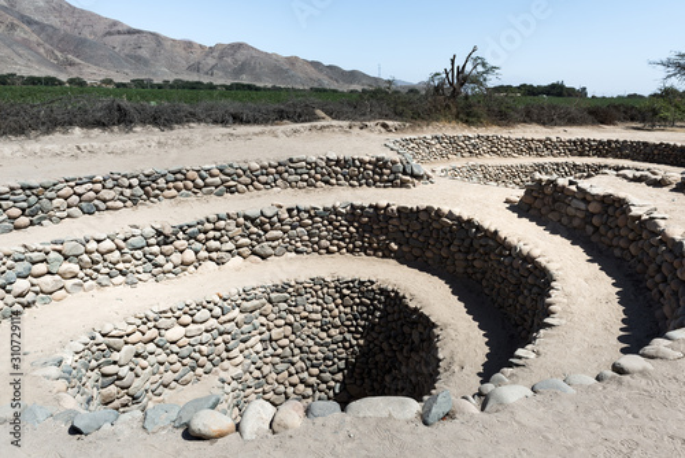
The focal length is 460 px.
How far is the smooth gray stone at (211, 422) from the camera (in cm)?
370.1
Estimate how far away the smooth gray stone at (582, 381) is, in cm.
416.0
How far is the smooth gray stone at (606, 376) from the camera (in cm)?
417.6
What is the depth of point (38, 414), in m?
4.189
